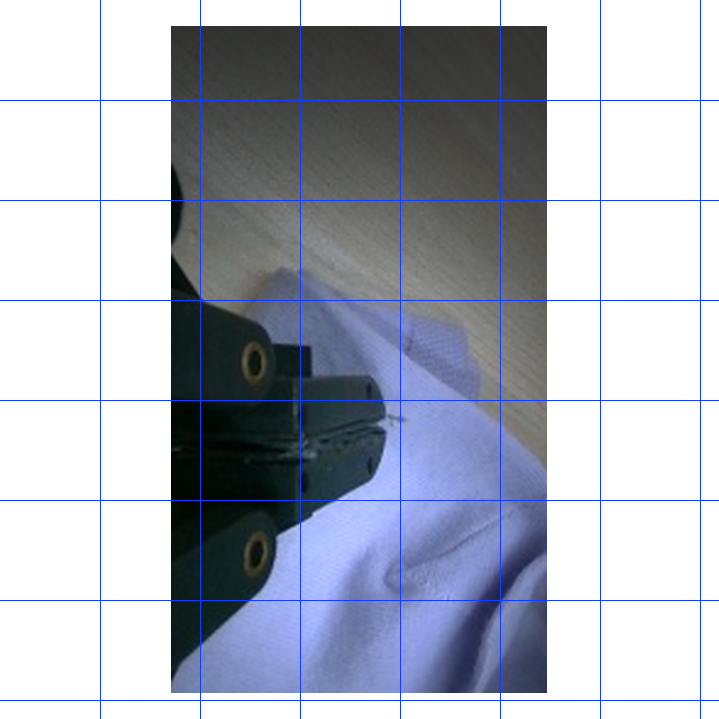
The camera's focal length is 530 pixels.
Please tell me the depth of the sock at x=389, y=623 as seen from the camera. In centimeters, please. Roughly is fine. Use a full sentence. As far as I can tell, the sock at x=389, y=623 is 11 cm from the camera.
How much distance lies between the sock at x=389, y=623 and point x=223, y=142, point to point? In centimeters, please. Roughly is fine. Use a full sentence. Taking depth into account, the sock at x=389, y=623 and point x=223, y=142 are 11 cm apart.
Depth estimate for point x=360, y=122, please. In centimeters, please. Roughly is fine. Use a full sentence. In camera coordinates, point x=360, y=122 has a depth of 12 cm.
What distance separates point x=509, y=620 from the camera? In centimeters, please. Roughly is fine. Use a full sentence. Looking through the camera, point x=509, y=620 is about 11 cm away.
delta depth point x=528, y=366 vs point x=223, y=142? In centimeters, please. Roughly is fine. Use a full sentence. Seen from the camera, point x=528, y=366 lies further off than point x=223, y=142 by about 4 cm.
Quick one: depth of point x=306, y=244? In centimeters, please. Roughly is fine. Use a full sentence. The depth of point x=306, y=244 is 12 cm.
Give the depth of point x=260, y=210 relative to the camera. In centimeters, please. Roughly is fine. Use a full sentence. Looking through the camera, point x=260, y=210 is about 12 cm away.
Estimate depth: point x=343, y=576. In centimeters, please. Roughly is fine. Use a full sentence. In this image, the depth of point x=343, y=576 is roughly 11 cm.
